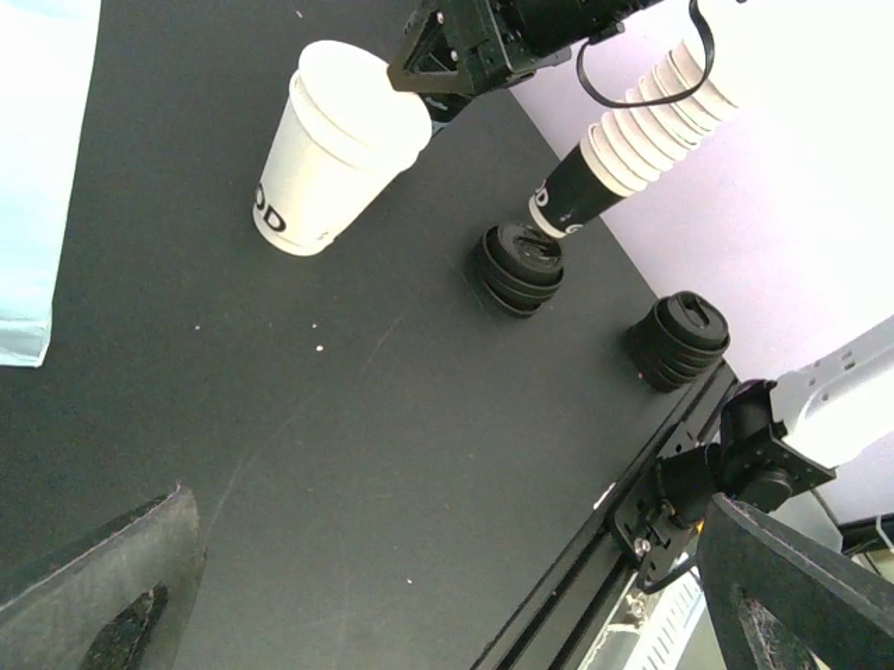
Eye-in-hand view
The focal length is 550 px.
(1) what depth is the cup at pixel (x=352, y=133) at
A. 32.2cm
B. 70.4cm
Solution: A. 32.2cm
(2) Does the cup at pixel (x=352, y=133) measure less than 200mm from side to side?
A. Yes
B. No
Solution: A. Yes
